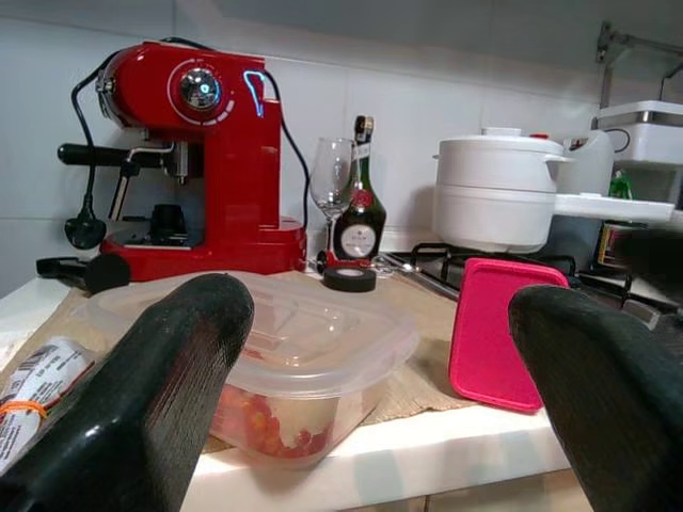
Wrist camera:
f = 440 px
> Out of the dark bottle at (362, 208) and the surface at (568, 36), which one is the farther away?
surface at (568, 36)
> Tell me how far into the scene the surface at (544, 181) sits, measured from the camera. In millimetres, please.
666
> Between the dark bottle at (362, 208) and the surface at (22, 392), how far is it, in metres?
0.564
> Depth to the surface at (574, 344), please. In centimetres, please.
7.6
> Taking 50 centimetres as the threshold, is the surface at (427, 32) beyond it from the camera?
yes
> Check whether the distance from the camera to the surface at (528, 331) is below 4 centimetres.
no
